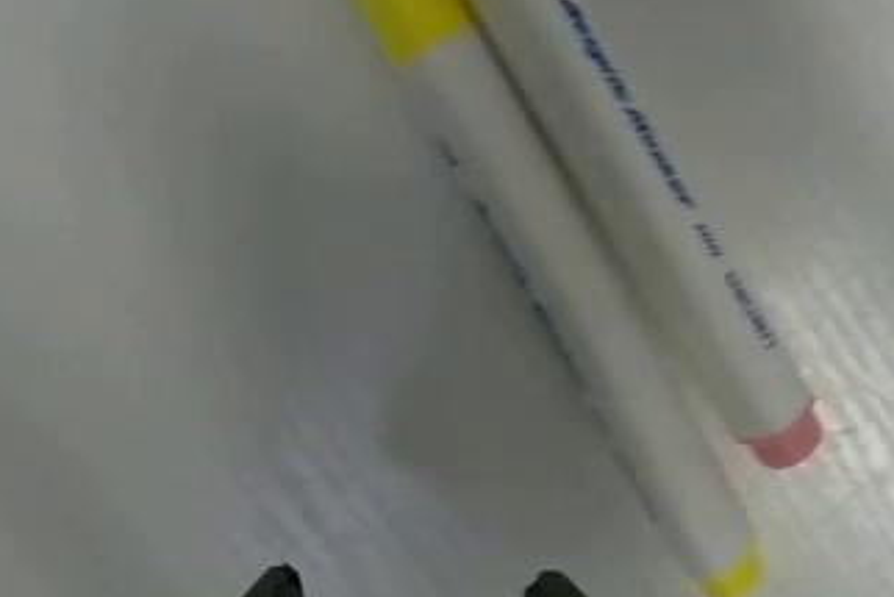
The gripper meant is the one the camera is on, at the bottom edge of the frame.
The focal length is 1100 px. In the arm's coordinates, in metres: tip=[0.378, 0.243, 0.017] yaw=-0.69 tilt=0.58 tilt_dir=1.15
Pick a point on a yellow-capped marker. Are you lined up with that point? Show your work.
Yellow-capped marker: pixel (526, 226)
Going straight down, the gripper lands at: (446, 514)
Offset right in the picture ≈ 0.012 m
Offset up in the picture ≈ 0.046 m
Picture right, in the arm's axes = (cos(yaw), sin(yaw)) = (cos(-0.69), sin(-0.69)) = (0.771, -0.637)
Picture up, in the arm's axes = (-sin(yaw), cos(yaw)) = (0.637, 0.771)
Move = offset right * picture right + offset up * picture up = 0.012 * (0.771, -0.637) + 0.046 * (0.637, 0.771) = (0.039, 0.028) m
Goal = tip + move = (0.378, 0.243) + (0.039, 0.028) = (0.417, 0.271) m
Distance to move = sqrt(0.039^2 + 0.028^2) = 0.048 m
Lined up (within 0.02 m)? 0.048 >= 0.02, so no
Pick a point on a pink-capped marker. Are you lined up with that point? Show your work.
Pink-capped marker: pixel (609, 145)
Going straight down, the gripper lands at: (446, 514)
Offset right in the picture ≈ 0.023 m
Offset up in the picture ≈ 0.058 m
Picture right, in the arm's axes = (cos(yaw), sin(yaw)) = (cos(-0.69), sin(-0.69)) = (0.771, -0.637)
Picture up, in the arm's axes = (-sin(yaw), cos(yaw)) = (0.637, 0.771)
Move = offset right * picture right + offset up * picture up = 0.023 * (0.771, -0.637) + 0.058 * (0.637, 0.771) = (0.055, 0.030) m
Goal = tip + move = (0.378, 0.243) + (0.055, 0.030) = (0.433, 0.273) m
Distance to move = sqrt(0.055^2 + 0.030^2) = 0.063 m
Lined up (within 0.02 m)? 0.063 >= 0.02, so no
